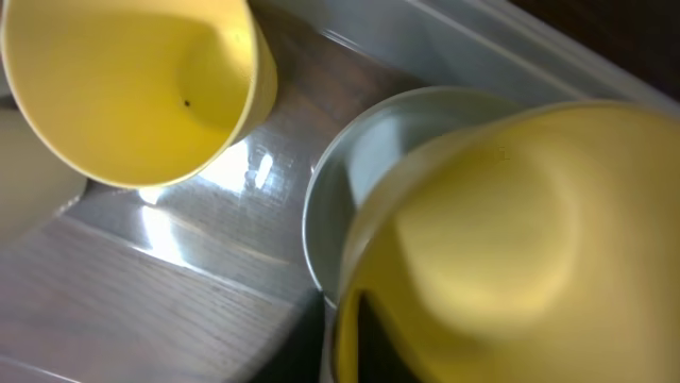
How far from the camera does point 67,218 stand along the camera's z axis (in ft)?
0.672

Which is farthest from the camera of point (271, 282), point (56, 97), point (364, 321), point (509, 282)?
point (271, 282)

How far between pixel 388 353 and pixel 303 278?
0.165 metres

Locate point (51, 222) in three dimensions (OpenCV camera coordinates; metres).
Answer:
(-0.171, 0.020, 0.205)

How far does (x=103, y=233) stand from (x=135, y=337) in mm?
75

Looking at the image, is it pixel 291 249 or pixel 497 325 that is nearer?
pixel 497 325

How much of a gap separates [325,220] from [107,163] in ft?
0.298

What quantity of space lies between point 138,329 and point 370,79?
21.7 cm

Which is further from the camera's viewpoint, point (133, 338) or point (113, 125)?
point (133, 338)

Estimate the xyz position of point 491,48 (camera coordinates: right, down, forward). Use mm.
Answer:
(84, -77, 187)

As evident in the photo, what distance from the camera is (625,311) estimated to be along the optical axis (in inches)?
4.91

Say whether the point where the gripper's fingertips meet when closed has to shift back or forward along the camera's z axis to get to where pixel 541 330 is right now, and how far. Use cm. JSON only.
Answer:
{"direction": "forward", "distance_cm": 4.0}

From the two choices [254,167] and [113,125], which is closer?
[113,125]

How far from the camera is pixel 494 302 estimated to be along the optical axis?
5.42 inches

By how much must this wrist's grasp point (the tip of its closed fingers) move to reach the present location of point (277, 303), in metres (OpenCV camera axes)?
(-0.038, 0.039, 0.129)

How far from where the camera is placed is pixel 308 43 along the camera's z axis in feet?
0.599

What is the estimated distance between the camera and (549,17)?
0.183m

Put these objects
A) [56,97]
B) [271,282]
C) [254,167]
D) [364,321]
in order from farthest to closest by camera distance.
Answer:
[271,282], [254,167], [56,97], [364,321]

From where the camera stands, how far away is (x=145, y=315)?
0.224 metres

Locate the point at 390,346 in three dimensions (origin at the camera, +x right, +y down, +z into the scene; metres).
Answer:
(0.010, 0.029, 0.063)

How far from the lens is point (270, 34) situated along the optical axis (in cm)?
18.1

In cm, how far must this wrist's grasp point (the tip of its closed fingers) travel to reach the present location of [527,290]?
8.7

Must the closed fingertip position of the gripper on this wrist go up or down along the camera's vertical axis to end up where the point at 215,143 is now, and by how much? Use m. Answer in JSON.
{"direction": "up", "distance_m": 0.058}

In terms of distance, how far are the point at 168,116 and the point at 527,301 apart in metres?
0.180

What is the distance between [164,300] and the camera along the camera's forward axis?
8.70 inches

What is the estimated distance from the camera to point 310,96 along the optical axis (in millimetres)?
190

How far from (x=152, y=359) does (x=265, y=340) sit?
0.078 meters
